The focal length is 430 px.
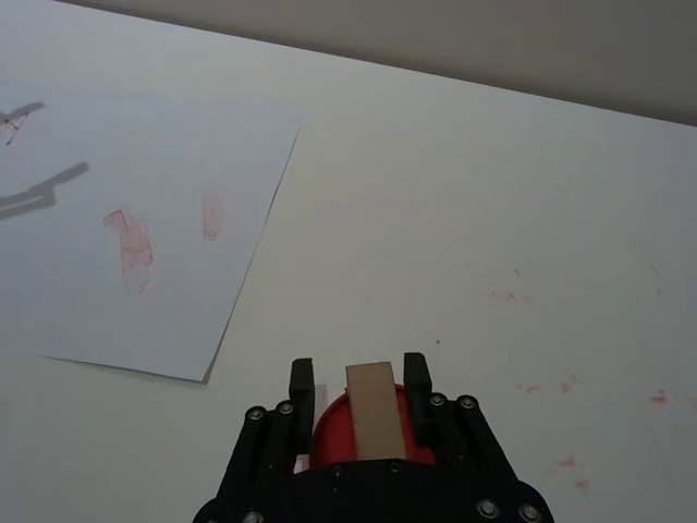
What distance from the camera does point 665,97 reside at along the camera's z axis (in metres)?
0.30

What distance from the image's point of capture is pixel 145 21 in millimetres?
358

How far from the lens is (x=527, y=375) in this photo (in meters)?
0.22

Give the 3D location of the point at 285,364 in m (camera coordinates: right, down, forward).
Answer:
(-0.033, 0.052, 0.216)

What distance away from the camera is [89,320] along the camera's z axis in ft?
0.74

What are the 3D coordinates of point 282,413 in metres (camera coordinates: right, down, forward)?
(-0.023, 0.051, 0.142)

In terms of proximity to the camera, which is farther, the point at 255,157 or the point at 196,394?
the point at 255,157

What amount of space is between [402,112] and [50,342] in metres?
0.26

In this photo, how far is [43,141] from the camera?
29.1 cm

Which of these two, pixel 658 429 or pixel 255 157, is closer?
pixel 658 429

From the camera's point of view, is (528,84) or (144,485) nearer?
(144,485)

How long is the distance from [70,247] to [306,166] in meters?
0.15

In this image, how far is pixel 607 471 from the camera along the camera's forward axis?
19.4 centimetres

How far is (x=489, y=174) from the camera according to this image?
27.8 cm

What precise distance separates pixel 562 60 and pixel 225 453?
0.33m

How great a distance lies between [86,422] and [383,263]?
0.17 m

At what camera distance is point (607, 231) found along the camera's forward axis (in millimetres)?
258
